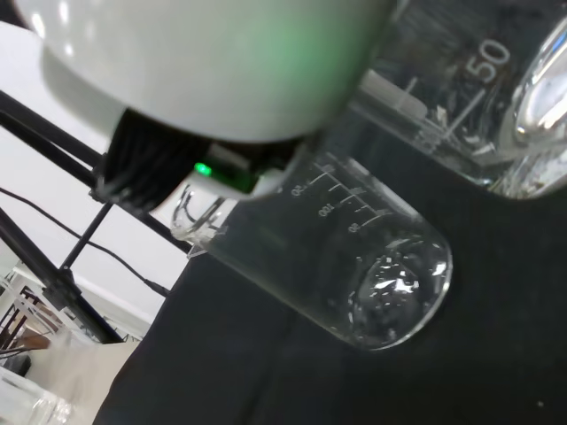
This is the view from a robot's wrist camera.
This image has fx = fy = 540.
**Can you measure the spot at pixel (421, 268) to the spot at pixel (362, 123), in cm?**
17.0 cm.

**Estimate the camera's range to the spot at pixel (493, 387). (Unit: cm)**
17.1 cm.

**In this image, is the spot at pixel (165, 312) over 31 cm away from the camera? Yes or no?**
Yes.

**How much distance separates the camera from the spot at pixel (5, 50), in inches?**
56.8 in.

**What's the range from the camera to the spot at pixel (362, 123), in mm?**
377 mm.

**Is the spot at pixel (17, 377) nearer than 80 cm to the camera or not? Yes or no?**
Yes.

